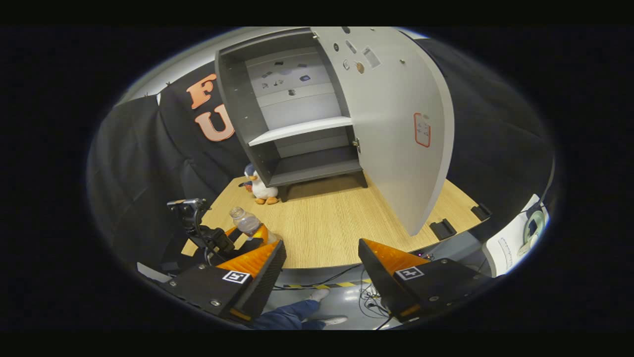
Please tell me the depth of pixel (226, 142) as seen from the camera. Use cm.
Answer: 89.4 centimetres
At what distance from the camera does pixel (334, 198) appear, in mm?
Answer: 614 millimetres
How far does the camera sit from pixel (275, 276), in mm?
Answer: 101 millimetres
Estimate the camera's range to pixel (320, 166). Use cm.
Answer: 68.2 centimetres
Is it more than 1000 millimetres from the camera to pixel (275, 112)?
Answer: No
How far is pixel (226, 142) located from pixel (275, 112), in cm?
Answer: 50.2 centimetres
